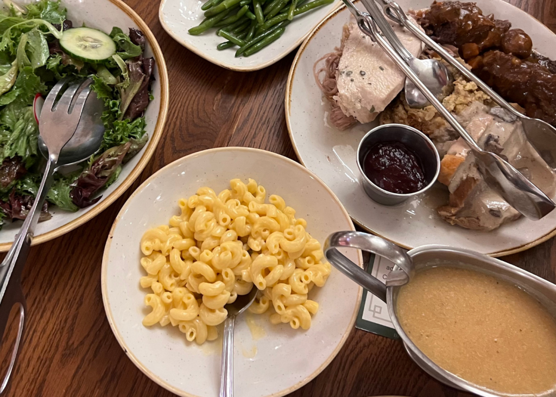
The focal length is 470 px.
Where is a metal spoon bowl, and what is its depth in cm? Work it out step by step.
Location: (82, 135)
Opposite edges: (58, 168), (103, 102)
Size in the image = √((103 - 58)² + (168 - 102)²) = 80 px
Real size ≈ 6.8 cm
Depth = focal length × real size / size in the image = 470 × 6.8 / 80 = 40.0 cm
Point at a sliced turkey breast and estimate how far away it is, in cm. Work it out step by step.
Location: (369, 73)
Opposite edges: (351, 115), (391, 22)
Size in the image = √((391 - 351)² + (115 - 22)²) = 101 px
Real size ≈ 9.3 cm
Depth = focal length × real size / size in the image = 470 × 9.3 / 101 = 43.3 cm
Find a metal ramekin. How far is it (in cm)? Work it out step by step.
Location: (411, 144)
Opposite edges: (362, 183), (429, 139)
Size in the image = √((429 - 362)² + (183 - 139)²) = 80 px
Real size ≈ 6.9 cm
Depth = focal length × real size / size in the image = 470 × 6.9 / 80 = 40.5 cm
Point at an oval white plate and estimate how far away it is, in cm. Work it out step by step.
Location: (281, 341)
Opposite edges: (179, 161), (275, 396)
Size in the image = √((275 - 179)² + (396 - 161)²) = 254 px
Real size ≈ 19.5 cm
Depth = focal length × real size / size in the image = 470 × 19.5 / 254 = 36.1 cm
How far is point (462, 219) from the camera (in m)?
0.409
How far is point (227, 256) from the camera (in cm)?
35.1
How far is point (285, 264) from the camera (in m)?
0.366
